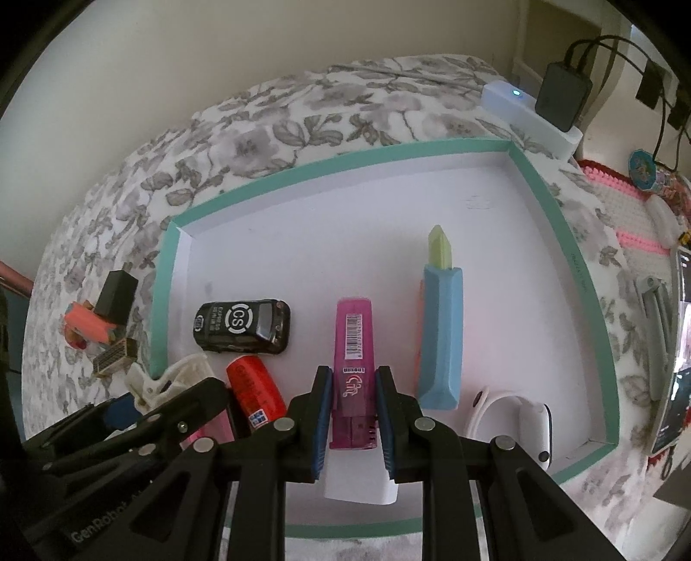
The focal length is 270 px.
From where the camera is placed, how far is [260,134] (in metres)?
0.23

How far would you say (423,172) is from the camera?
0.18 metres

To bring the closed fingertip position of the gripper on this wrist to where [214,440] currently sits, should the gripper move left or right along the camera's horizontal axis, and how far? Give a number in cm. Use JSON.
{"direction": "left", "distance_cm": 4.3}

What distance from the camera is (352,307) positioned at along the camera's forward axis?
0.14 m

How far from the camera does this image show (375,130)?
8.28 inches

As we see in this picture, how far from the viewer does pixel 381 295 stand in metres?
0.16

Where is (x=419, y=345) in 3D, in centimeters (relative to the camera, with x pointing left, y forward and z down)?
(-3.9, 14.4, 2.3)

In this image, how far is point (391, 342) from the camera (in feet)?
0.50

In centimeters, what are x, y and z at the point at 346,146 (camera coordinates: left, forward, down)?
(0.3, 21.2, -14.3)

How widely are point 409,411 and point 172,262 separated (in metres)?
0.21

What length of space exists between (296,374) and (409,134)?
0.22 m

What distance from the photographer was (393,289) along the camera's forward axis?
161 millimetres

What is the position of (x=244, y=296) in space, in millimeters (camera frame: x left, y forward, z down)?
(75, 178, -5)

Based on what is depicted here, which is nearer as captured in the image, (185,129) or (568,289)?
(568,289)

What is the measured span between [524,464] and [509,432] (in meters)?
0.09

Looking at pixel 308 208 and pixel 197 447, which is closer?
pixel 197 447

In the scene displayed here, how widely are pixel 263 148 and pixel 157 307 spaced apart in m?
0.18

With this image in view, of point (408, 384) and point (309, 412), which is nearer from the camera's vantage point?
point (309, 412)

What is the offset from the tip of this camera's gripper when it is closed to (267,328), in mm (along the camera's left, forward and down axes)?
(46, 11, -23)

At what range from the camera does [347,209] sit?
7.26 inches

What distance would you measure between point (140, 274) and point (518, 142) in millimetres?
409

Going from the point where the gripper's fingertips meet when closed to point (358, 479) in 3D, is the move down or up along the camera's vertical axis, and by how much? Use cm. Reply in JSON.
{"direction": "down", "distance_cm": 4.8}

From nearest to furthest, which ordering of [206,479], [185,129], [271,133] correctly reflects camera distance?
[206,479] → [271,133] → [185,129]

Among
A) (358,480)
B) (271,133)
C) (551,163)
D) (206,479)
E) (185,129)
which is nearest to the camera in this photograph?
(206,479)

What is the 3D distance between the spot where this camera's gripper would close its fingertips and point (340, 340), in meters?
0.02

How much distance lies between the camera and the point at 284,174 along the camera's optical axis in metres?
0.17
